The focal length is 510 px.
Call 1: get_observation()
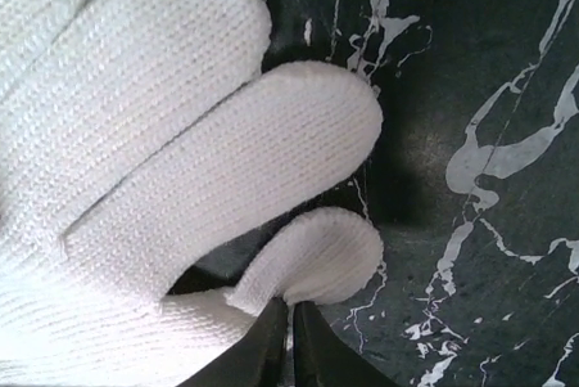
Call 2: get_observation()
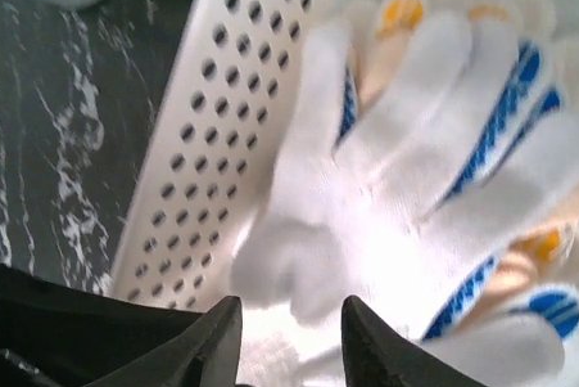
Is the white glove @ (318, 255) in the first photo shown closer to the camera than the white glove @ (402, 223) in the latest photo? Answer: yes
